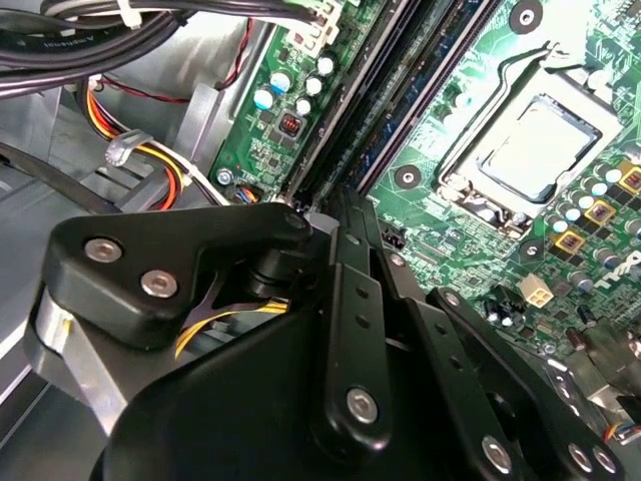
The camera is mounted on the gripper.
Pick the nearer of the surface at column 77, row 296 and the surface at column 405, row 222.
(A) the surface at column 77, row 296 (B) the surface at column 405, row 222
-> A
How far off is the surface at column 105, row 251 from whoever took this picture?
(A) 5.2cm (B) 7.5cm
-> B
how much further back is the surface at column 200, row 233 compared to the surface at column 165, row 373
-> 2.1cm.
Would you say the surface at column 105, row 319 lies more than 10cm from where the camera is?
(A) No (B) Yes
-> A
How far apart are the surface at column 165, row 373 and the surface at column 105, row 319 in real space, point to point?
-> 1.4cm.
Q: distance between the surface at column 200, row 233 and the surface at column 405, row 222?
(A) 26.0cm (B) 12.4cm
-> B
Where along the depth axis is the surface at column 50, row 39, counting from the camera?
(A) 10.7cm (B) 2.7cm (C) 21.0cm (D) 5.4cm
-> A
